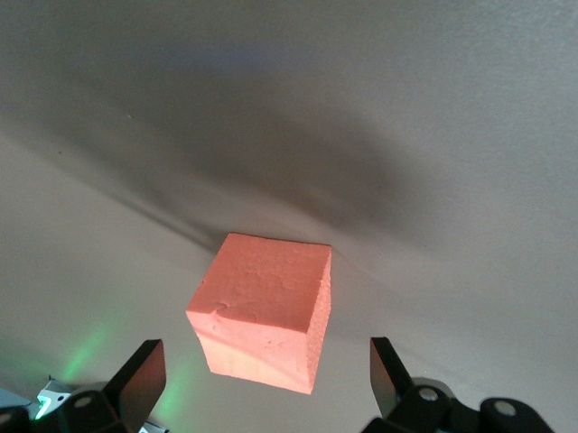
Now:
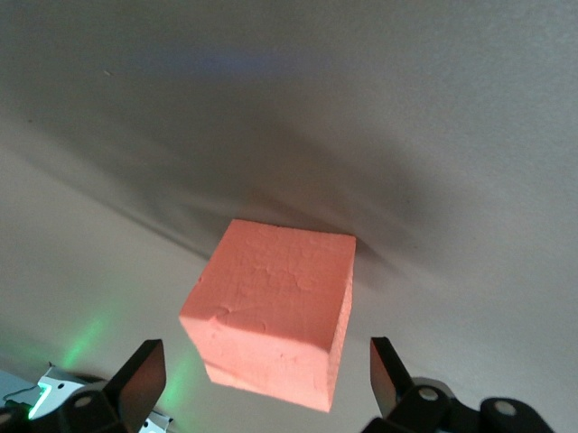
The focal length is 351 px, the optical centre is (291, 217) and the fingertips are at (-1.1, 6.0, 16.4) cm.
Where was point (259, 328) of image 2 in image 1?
[251, 318]
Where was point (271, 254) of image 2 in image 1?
[261, 261]
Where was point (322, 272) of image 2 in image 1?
[303, 275]
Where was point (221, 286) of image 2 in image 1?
[220, 287]
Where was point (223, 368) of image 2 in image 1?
[221, 357]
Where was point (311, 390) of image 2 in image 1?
[294, 373]
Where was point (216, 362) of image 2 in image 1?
[215, 351]
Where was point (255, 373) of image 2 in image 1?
[248, 360]
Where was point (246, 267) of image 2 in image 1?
[240, 272]
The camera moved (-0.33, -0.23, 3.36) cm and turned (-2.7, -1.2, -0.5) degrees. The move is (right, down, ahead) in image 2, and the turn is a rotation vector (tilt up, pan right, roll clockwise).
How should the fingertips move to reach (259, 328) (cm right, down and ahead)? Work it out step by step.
Match in image 1: (251, 318)
Lens distortion: small
With the camera's turn undone = (251, 318) rotated by (2.7, 1.2, 0.5) degrees = (258, 300)
Parallax in y = 300 - 328 = -28 px
Pixels from centre = 300 - 217 = 83 px
Depth = (focal length * move down - pixels from centre * move ahead) / parallax = (351 * (-0.23) - 83 * 3.36) / (-28) = (-80.73 - 278.88) / (-28) = -359.61 / (-28) = 12.8 cm
Right of the camera = (x - centre x) * depth / focal length = (259 - 291) * 12.8 / 351 = -1.2 cm
Down from the camera = (y - centre y) * depth / focal length = (328 - 217) * 12.8 / 351 = 4.0 cm
Offset = (right, down, depth) - fingertips = (-1.2, 4.0, 12.8) - (-1.1, 6.0, 16.4) = (-0.1, -2.0, -3.6) cm
Between the fingers? no
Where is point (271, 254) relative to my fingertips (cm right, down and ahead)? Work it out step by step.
Match in image 1: (261, 261)
Lens distortion: small
With the camera's turn undone = (261, 261) rotated by (2.7, 1.2, 0.5) degrees = (268, 244)
Parallax in y = 244 - 254 = -10 px
Pixels from centre = 244 - 217 = 27 px
Depth = (focal length * move down - pixels from centre * move ahead) / parallax = (351 * (-0.23) - 27 * 3.36) / (-10) = (-80.73 - 90.72) / (-10) = -171.45 / (-10) = 17.1 cm
Right of the camera = (x - centre x) * depth / focal length = (271 - 291) * 17.1 / 351 = -1.0 cm
Down from the camera = (y - centre y) * depth / focal length = (254 - 217) * 17.1 / 351 = 1.8 cm
Offset = (right, down, depth) - fingertips = (-1.0, 1.8, 17.1) - (-1.1, 6.0, 16.4) = (0.1, -4.2, 0.7) cm
Between the fingers? no
